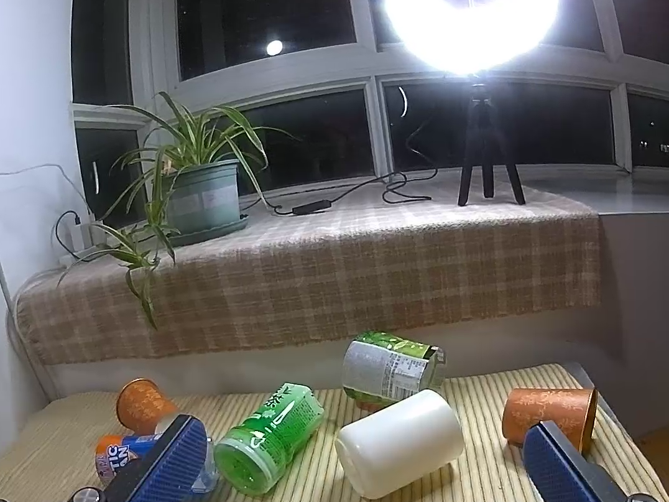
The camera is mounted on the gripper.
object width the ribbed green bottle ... 6.0 centimetres
